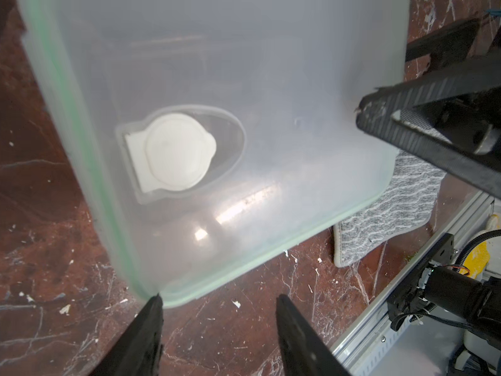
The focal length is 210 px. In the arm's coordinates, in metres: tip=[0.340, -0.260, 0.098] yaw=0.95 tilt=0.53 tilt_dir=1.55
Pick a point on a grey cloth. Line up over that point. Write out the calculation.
Grey cloth: at (402, 210)
Where the gripper would land: (173, 235)
Offset right in the picture ≈ 0.332 m
Offset up in the picture ≈ -0.021 m (as if seen from straight overhead; perspective puts the point's pixel above the landing spot)
Picture right, in the arm's axes = (cos(yaw), sin(yaw)) = (cos(0.95), sin(0.95)) = (0.582, 0.813)
Picture up, in the arm's axes = (-sin(yaw), cos(yaw)) = (-0.813, 0.582)
Move = offset right × picture right + offset up × picture up = 0.332 × (0.582, 0.813) + (-0.021) × (-0.813, 0.582) = (0.210, 0.258) m
New position = tip + move = (0.340, -0.260) + (0.210, 0.258) = (0.550, -0.002) m
Length of the move = √(0.210² + 0.258²) = 0.333 m
Lined up before the move (within 0.02 m)? 0.333 ≥ 0.02, so no
